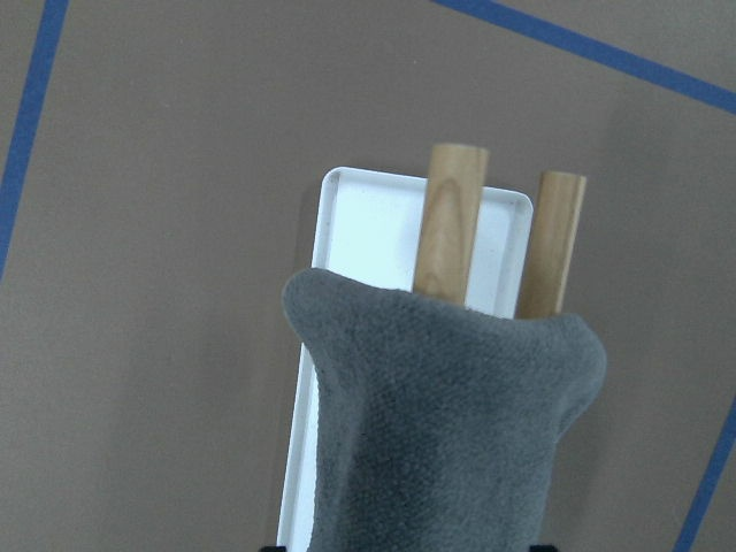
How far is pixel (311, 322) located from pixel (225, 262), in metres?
roughly 0.142 metres
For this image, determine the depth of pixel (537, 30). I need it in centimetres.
roughly 26.3 centimetres
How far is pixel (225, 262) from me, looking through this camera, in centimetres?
roughly 26.7 centimetres
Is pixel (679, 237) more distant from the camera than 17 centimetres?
yes
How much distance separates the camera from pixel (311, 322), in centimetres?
roughly 13.8 centimetres
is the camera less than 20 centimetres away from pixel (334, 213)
no
